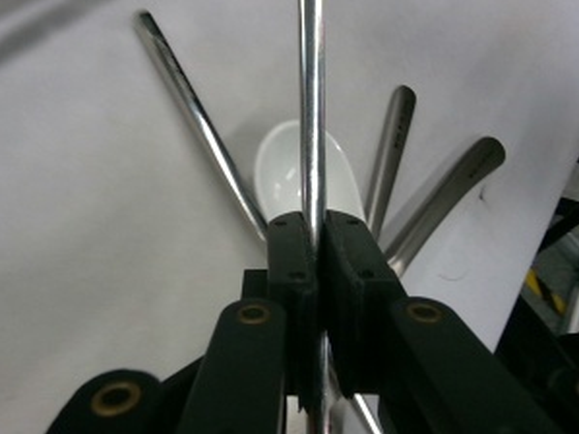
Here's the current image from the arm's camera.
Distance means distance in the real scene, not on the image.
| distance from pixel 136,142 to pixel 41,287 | 5.8 cm |
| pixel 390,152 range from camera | 19.5 cm |
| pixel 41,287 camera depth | 12.6 cm |
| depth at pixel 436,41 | 23.3 cm |
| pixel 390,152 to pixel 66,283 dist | 14.3 cm |
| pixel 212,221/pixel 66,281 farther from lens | pixel 212,221 |
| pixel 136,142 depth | 14.9 cm |
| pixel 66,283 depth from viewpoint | 13.0 cm |
